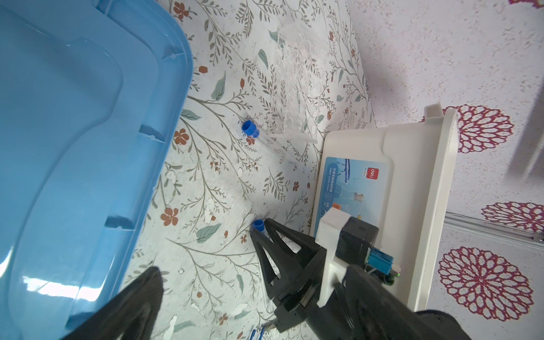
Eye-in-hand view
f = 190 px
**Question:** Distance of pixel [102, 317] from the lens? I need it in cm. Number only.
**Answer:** 6.3

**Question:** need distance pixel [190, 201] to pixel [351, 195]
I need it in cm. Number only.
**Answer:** 25.0

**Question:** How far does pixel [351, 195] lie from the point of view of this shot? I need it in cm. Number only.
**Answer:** 31.2

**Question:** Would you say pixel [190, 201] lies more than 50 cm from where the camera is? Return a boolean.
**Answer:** false

